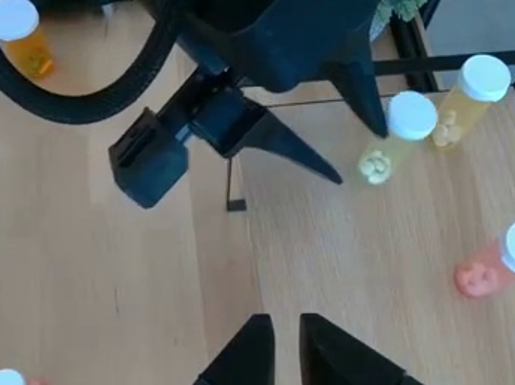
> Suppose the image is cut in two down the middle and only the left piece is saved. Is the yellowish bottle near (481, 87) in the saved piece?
No
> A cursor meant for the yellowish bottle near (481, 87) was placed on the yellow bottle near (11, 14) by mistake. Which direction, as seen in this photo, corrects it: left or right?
Right
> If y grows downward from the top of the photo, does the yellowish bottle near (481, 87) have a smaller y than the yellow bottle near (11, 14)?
No
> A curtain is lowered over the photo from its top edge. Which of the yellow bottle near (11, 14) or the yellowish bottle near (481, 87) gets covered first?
The yellow bottle
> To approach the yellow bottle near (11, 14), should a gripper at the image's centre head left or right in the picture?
Left
